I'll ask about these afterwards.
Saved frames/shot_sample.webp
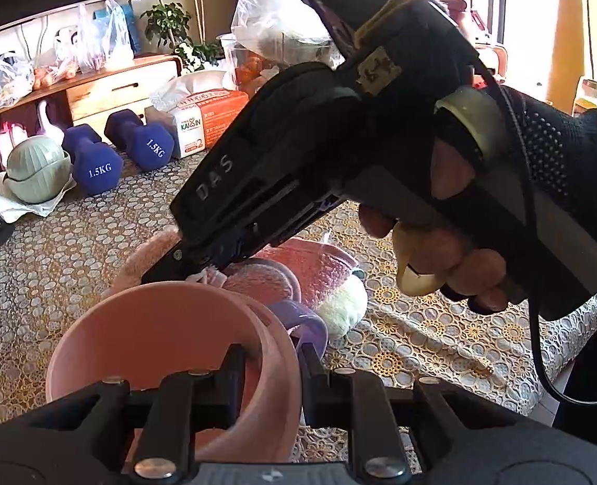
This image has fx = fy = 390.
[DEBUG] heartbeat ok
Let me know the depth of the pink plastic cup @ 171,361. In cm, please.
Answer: The distance between the lens and the pink plastic cup @ 171,361 is 15.1 centimeters.
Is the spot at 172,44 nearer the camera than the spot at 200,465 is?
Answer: No.
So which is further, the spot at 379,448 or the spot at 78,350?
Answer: Depth comparison of the spot at 379,448 and the spot at 78,350: the farther is the spot at 78,350.
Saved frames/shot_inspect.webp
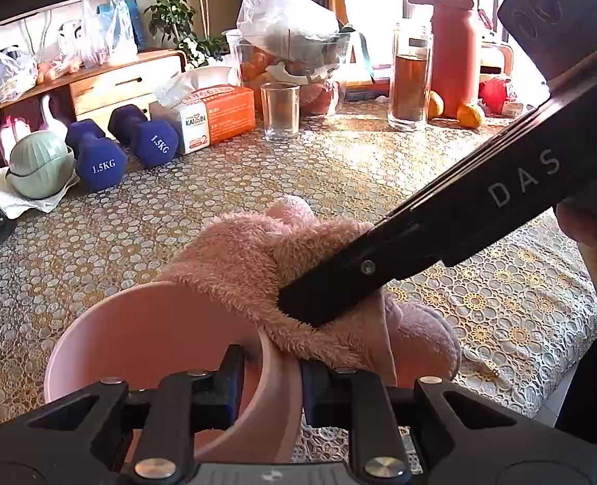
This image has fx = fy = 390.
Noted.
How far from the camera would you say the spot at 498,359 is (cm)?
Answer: The picture puts the spot at 498,359 at a depth of 22.5 centimeters.
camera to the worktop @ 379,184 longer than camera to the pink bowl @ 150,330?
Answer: Yes.
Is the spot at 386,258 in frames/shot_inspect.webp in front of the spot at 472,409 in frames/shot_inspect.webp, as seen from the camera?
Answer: No.
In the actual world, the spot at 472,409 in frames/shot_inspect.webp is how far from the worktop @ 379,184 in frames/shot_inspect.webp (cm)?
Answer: The distance separating the spot at 472,409 in frames/shot_inspect.webp and the worktop @ 379,184 in frames/shot_inspect.webp is roughly 35.8 centimeters.
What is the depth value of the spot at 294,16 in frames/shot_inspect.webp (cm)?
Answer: The depth at the spot at 294,16 in frames/shot_inspect.webp is 49.5 centimeters.
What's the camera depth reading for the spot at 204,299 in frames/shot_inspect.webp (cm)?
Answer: Relative to the camera, the spot at 204,299 in frames/shot_inspect.webp sits at a depth of 14.0 centimeters.
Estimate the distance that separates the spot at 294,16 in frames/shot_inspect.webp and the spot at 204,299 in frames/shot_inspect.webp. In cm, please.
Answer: distance from the spot at 294,16 in frames/shot_inspect.webp to the spot at 204,299 in frames/shot_inspect.webp is roughly 49.6 centimeters
